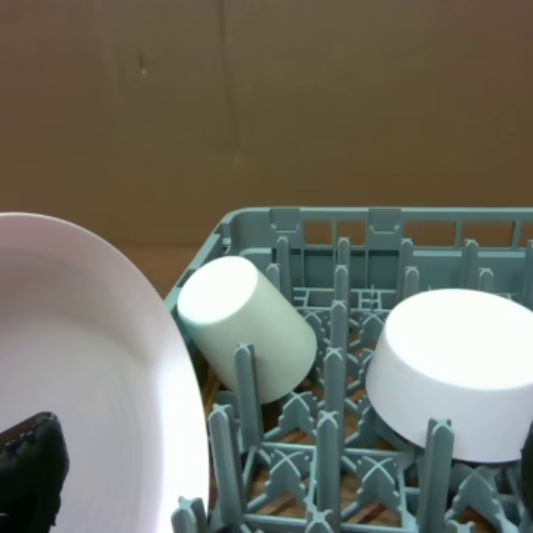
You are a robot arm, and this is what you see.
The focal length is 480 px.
Q: how far ahead of the gripper tips is the pale pink-white plate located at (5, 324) along its axis
Report lengths in centimeters. Leave out the unit.
A: 8.8
Q: Lateral shift needed to align the end effector with the pale pink-white plate in centimeters? Leave out the unit. Positive means right.
A: -11.3
